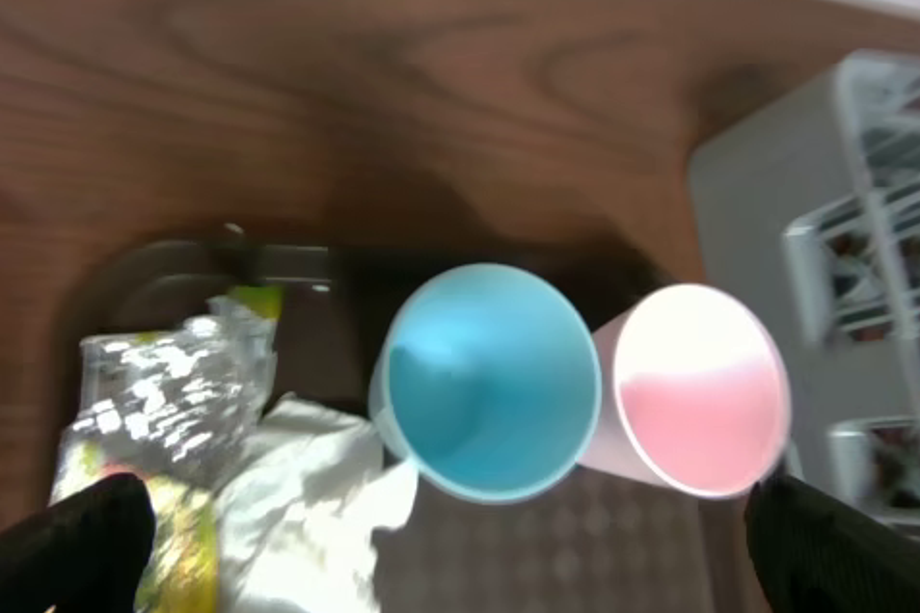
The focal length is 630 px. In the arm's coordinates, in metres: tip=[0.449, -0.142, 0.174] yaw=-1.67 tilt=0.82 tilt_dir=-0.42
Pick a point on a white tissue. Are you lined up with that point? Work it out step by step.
White tissue: pixel (311, 496)
Spot straight below the gripper: (318, 498)
Offset right in the image ≈ -0.003 m
Offset up in the image ≈ 0.001 m
Image right, in the arm's axes = (cos(yaw), sin(yaw)) = (cos(-1.67), sin(-1.67)) = (-0.099, -0.995)
Image up, in the arm's axes = (-sin(yaw), cos(yaw)) = (0.995, -0.099)
Move = offset right · image right + offset up · image up = -0.003 · (-0.099, -0.995) + 0.001 · (0.995, -0.099) = (0.001, 0.003) m
Goal = tip + move = (0.449, -0.142) + (0.001, 0.003) = (0.450, -0.139) m
Length of the move = √(0.001² + 0.003²) = 0.003 m
Lined up (within 0.02 m)? 0.003 < 0.02, so yes
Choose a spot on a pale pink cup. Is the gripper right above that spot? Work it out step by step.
Pale pink cup: pixel (693, 423)
Spot straight below the gripper: (318, 498)
Offset right in the image ≈ 0.146 m
Offset up in the image ≈ 0.031 m
Image right, in the arm's axes = (cos(yaw), sin(yaw)) = (cos(-1.67), sin(-1.67)) = (-0.099, -0.995)
Image up, in the arm's axes = (-sin(yaw), cos(yaw)) = (0.995, -0.099)
Move = offset right · image right + offset up · image up = 0.146 · (-0.099, -0.995) + 0.031 · (0.995, -0.099) = (0.016, -0.148) m
Goal = tip + move = (0.449, -0.142) + (0.016, -0.148) = (0.465, -0.290) m
Length of the move = √(0.016² + (-0.148)²) = 0.149 m
Lined up (within 0.02 m)? 0.149 ≥ 0.02, so no
